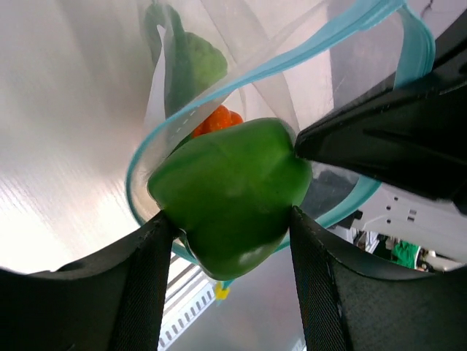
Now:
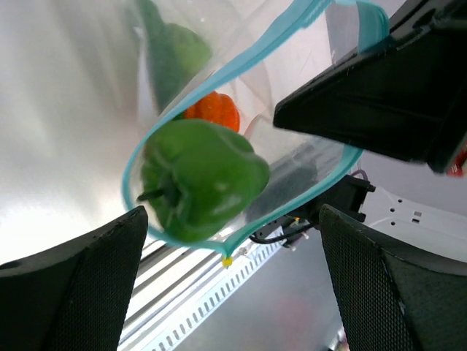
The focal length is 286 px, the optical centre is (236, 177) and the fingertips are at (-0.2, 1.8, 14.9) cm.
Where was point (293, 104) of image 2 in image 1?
[319, 136]
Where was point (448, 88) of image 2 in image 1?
out of view
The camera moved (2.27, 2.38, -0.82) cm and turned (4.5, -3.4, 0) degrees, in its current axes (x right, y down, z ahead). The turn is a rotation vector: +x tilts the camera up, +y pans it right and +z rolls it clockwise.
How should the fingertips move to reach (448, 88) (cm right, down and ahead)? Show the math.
In image 1: out of view, so can't triangulate
Estimated depth ≈ 13.3 cm
Right of the camera ≈ 10.0 cm
Down from the camera ≈ -4.2 cm
Offset = (right, down, depth) - fingertips = (10.0, -4.2, 13.3) - (-0.2, 1.8, 14.9) = (10.2, -6.0, -1.6) cm
If I closed now, would that point be between the fingertips? no
